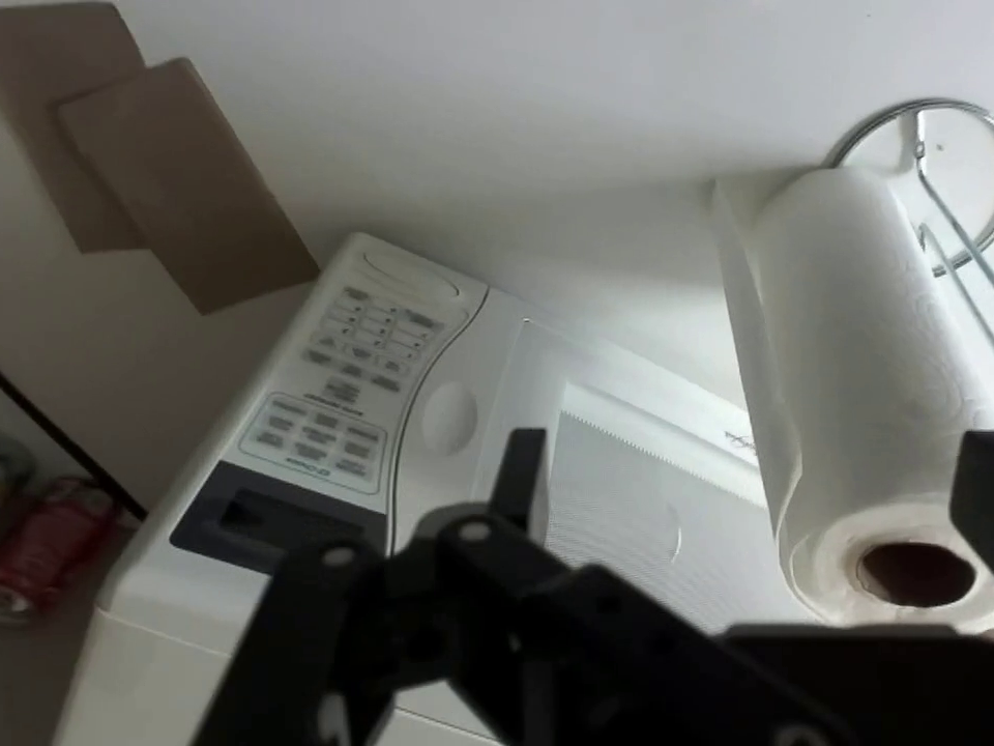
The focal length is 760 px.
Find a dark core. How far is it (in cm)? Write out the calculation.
Location: (914, 572)
Edges: (863, 575), (975, 575)
Apparent size = 975 − 863 = 112 px
True size ≈ 4.2 cm
Depth = focal length × true size / apparent size = 760 × 4.2 / 112 = 28.5 cm
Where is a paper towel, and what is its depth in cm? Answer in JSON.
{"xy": [859, 343], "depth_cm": 34.2}
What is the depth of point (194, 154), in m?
0.501
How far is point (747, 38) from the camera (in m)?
0.442
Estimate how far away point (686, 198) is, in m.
0.505
